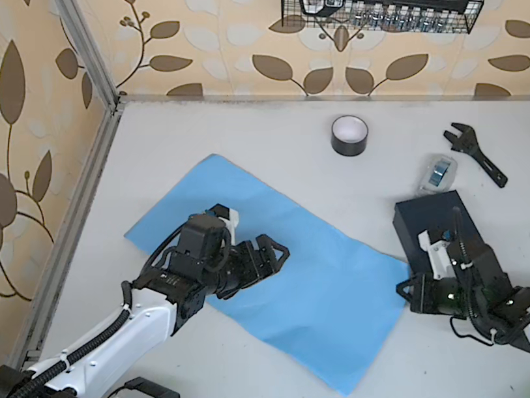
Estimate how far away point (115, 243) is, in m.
0.989
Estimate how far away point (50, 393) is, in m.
0.440
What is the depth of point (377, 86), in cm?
123.9
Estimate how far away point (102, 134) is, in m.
1.228
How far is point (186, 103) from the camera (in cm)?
122.7
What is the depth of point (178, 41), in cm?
112.4
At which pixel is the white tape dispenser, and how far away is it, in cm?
(439, 175), 102.1 cm
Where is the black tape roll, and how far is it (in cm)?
(349, 132), 114.5 cm
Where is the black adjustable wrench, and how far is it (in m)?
(467, 141), 1.127 m
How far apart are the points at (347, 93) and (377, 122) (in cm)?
12.7
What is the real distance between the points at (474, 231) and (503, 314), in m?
0.276
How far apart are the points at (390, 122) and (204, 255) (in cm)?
63.0
